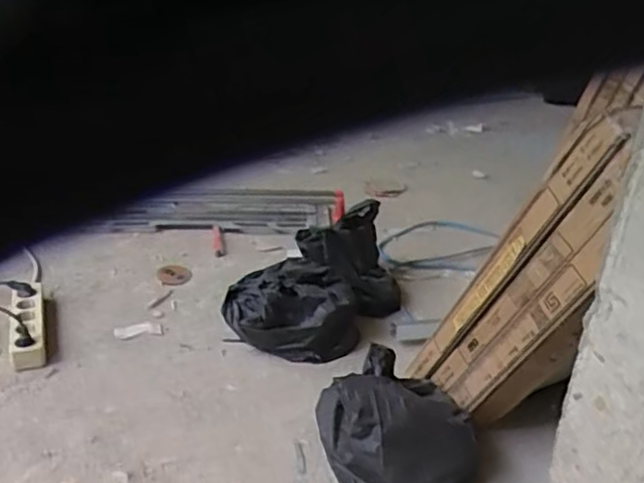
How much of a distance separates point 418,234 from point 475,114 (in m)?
0.881

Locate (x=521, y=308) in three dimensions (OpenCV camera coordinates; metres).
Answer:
(0.259, 0.087, 0.827)

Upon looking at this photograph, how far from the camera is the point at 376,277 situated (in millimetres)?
1327

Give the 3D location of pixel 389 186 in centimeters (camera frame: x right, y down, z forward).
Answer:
(19.7, -16.2, 187.2)

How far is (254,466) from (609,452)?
55.2 cm

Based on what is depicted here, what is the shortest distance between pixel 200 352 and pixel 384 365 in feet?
1.197

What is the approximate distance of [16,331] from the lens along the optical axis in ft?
3.731

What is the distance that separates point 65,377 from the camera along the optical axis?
3.643 ft

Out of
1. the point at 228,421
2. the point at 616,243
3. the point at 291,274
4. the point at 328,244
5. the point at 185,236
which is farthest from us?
the point at 185,236

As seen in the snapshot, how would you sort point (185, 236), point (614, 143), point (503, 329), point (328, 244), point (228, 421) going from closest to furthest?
point (614, 143) → point (503, 329) → point (228, 421) → point (328, 244) → point (185, 236)

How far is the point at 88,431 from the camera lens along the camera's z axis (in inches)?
39.41

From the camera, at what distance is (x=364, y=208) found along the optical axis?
1336 millimetres

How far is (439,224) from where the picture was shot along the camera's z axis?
172.9cm

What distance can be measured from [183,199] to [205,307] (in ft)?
1.081

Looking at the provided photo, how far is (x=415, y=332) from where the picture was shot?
4.022ft

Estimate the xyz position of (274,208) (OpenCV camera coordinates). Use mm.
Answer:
(-123, -85, 1645)

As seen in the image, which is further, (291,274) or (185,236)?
(185,236)

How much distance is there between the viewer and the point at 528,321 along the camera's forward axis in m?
0.797

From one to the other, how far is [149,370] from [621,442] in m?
0.831

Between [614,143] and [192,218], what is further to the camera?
[192,218]

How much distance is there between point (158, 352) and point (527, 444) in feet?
2.179

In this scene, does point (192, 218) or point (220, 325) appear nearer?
point (220, 325)

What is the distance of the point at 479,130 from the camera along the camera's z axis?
7.954 feet
